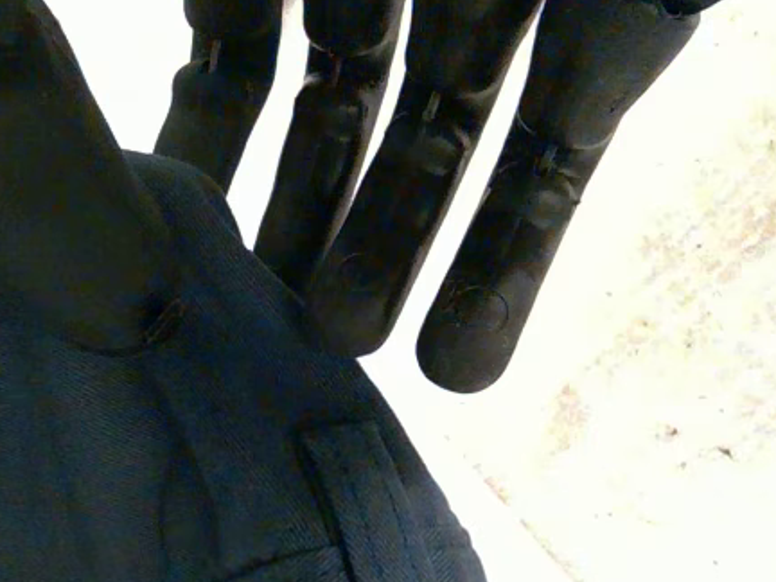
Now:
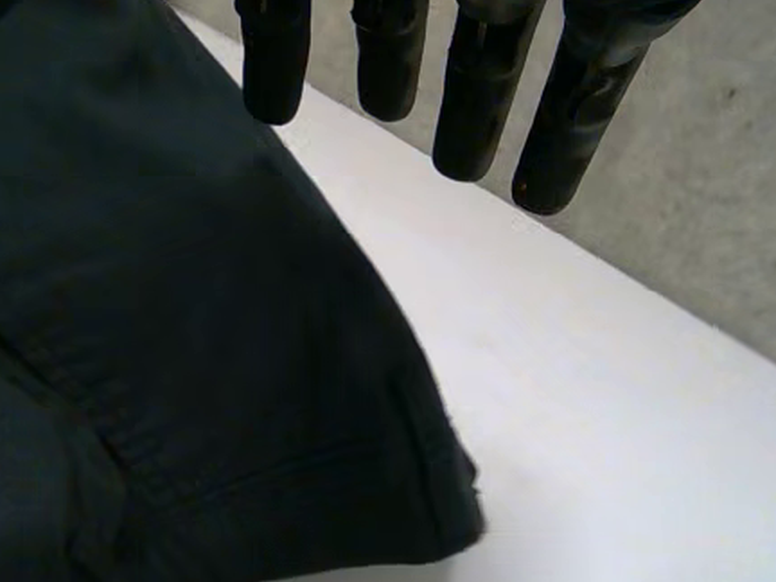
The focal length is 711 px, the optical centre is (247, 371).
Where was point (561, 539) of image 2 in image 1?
out of view
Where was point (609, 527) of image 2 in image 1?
out of view
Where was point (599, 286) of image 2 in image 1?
[528, 569]
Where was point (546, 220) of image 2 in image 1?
hidden
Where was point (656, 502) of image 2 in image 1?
out of view
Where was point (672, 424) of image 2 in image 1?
out of view
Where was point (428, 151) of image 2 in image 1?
hidden
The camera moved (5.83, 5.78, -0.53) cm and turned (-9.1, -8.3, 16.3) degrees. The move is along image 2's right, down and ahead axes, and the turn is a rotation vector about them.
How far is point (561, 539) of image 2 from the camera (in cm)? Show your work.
In image 1: out of view, so can't triangulate
Depth ≈ 31.2 cm
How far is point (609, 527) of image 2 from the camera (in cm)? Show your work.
In image 1: out of view, so can't triangulate
Depth ≈ 32.8 cm
